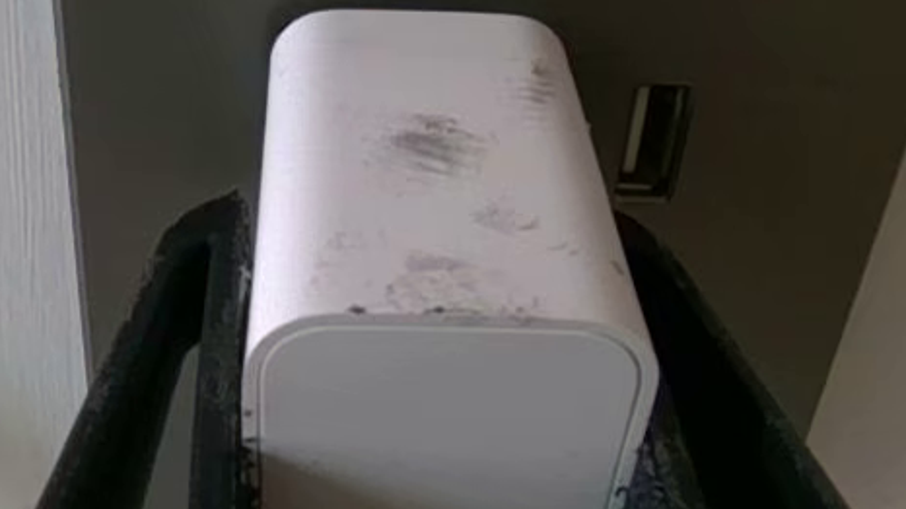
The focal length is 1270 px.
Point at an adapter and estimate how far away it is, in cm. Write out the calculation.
Position in the image: (442, 352)
Edge pixels: (248, 379), (651, 402)
Size in pixels = √((651 - 248)² + (402 - 379)²) = 404 px
True size ≈ 3.0 cm
Depth = focal length · true size / size in pixels = 1270 · 3.0 / 404 = 9.4 cm
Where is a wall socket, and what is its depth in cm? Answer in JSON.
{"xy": [803, 84], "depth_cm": 12.6}
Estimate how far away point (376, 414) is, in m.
0.096
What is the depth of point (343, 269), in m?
0.095
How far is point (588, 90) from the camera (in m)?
0.127
